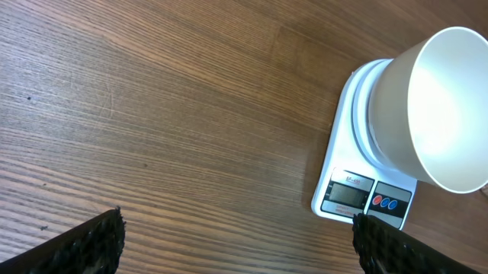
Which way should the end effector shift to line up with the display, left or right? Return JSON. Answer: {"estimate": "right"}
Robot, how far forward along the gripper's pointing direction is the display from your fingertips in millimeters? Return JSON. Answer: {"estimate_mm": 167}
